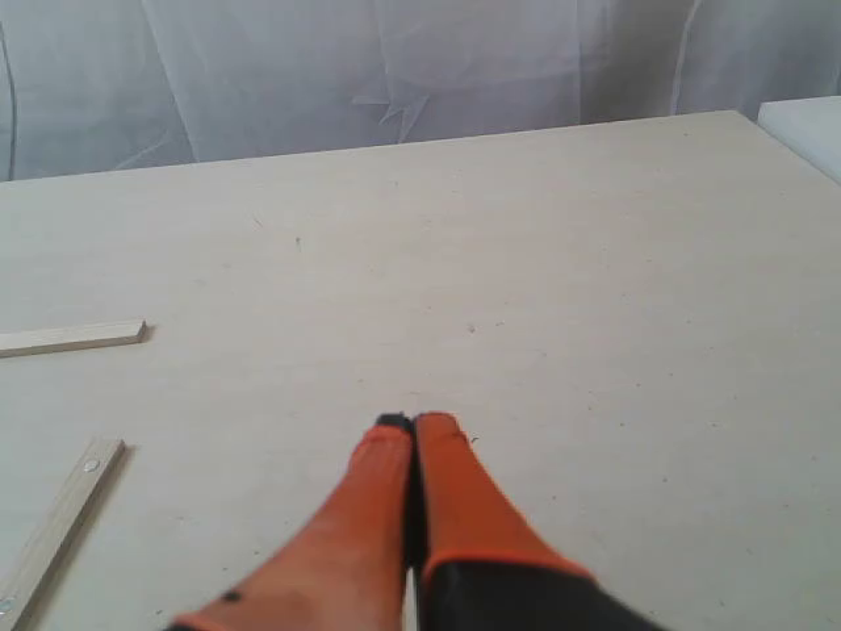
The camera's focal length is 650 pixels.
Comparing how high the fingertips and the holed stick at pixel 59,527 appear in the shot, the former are higher.
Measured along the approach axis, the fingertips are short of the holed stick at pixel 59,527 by 15.3cm.
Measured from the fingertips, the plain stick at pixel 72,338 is 37.9cm away.
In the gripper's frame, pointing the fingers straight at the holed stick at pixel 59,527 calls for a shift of 16.9cm to the left and 14.4cm down.
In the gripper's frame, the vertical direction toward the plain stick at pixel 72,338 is down.
